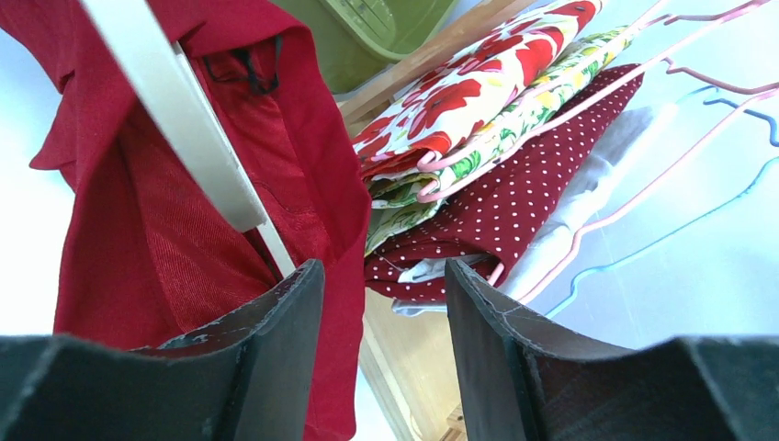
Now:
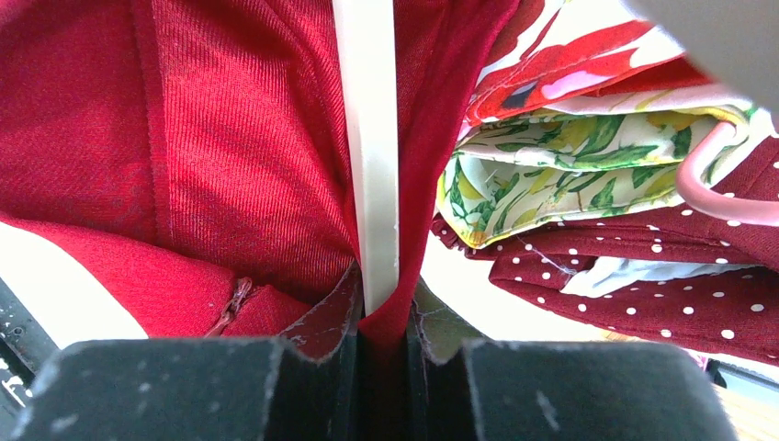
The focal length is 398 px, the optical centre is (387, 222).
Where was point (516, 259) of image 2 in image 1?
[376, 267]
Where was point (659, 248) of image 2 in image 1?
[439, 250]
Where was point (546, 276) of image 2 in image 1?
[389, 273]
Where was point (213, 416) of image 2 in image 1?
on the gripper
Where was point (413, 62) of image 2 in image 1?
[322, 152]
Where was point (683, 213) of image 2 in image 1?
[445, 230]
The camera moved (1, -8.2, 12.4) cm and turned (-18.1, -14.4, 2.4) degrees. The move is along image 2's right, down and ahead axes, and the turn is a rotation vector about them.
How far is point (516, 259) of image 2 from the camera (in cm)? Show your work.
Same point in image 1: (376, 267)
Lens distortion: small
With the camera's turn undone = (376, 267) rotated by (18.1, 14.4, -2.4) degrees = (478, 137)
Parallax in y = 137 - 259 = -122 px
Pixels from centre = 137 - 222 = -85 px
Depth = (focal length * move down - pixels from centre * move ahead) / parallax = (398 * (-8.2) - (-85) * 12.4) / (-122) = (-3263.6 - (-1054)) / (-122) = -2209.6 / (-122) = 18.1 cm
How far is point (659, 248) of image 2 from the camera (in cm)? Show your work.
Same point in image 1: (439, 250)
Lens distortion: small
With the camera's turn undone = (439, 250) rotated by (18.1, 14.4, -2.4) degrees = (549, 114)
Parallax in y = 114 - 248 = -134 px
Pixels from centre = 114 - 222 = -108 px
Depth = (focal length * move down - pixels from centre * move ahead) / parallax = (398 * (-8.2) - (-108) * 12.4) / (-134) = (-3263.6 - (-1339.2)) / (-134) = -1924.4 / (-134) = 14.4 cm
